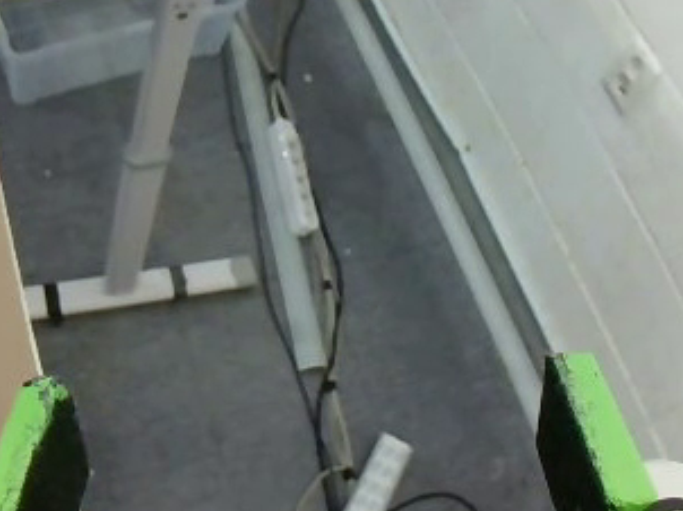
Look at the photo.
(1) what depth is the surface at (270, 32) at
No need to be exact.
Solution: Approx. 187 cm.
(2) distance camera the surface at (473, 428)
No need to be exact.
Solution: Approx. 155 cm.
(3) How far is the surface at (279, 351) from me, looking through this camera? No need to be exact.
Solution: Approx. 150 cm.
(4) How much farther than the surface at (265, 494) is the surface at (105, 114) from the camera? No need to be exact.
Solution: Approx. 26 cm.
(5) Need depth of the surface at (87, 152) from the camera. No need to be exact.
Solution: Approx. 157 cm.
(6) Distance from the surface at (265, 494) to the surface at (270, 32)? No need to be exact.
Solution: Approx. 106 cm.
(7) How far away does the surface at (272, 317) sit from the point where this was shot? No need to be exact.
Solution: Approx. 152 cm.
